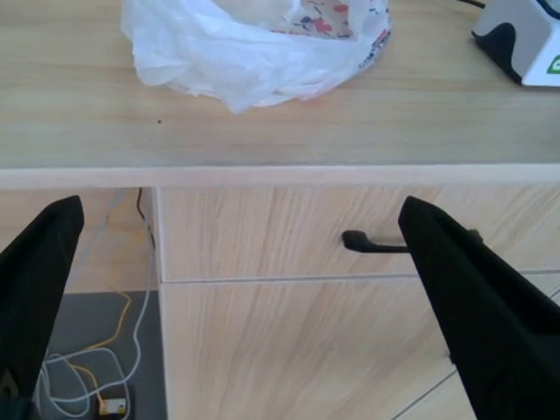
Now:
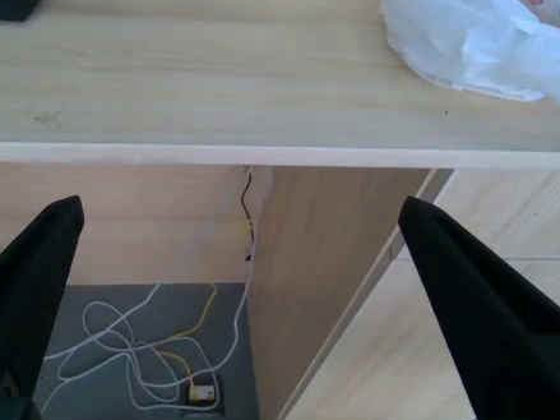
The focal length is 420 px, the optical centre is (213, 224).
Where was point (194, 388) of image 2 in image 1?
[104, 402]
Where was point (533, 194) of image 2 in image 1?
[268, 212]
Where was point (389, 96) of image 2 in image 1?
[99, 105]
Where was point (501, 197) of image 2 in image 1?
[233, 215]
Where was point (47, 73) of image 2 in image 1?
out of view
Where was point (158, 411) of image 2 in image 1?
out of view
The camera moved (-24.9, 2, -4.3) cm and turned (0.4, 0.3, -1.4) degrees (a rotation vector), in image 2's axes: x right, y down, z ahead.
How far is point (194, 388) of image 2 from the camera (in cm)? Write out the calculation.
In image 1: (104, 402)
Lens distortion: small
Without the rotation = (104, 402) rotated by (-0.4, -0.3, 1.4) degrees = (97, 403)
Disparity in x = 97 − 194 = -97 px
Pixels from centre = 97 − 213 = -116 px
Depth = (focal length × move right − pixels from centre × move ahead) ÷ disparity = (420 × (-24.9) − (-116) × (-4.3)) ÷ (-97) = (-10458 − 498.8) ÷ (-97) = -10956.8 ÷ (-97) = 113.0 cm
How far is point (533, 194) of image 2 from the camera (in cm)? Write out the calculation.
In image 1: (268, 212)
Lens distortion: small
Without the rotation = (268, 212) rotated by (-0.4, -0.3, 1.4) degrees = (266, 216)
Disparity in x = 266 − 533 = -267 px
Pixels from centre = 266 − 213 = 53 px
Depth = (focal length × move right − pixels from centre × move ahead) ÷ disparity = (420 × (-24.9) − 53 × (-4.3)) ÷ (-267) = (-10458 − (-227.9)) ÷ (-267) = -10230.1 ÷ (-267) = 38.3 cm
